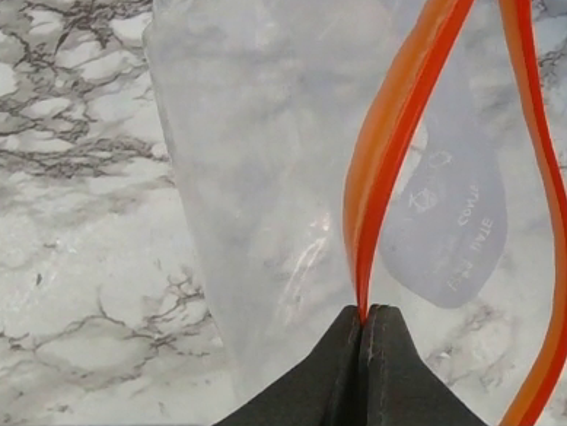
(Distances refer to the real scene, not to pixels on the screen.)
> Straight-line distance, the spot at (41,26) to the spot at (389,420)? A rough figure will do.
about 39 centimeters
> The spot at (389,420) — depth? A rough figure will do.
about 8 centimeters
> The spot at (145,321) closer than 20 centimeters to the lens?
no
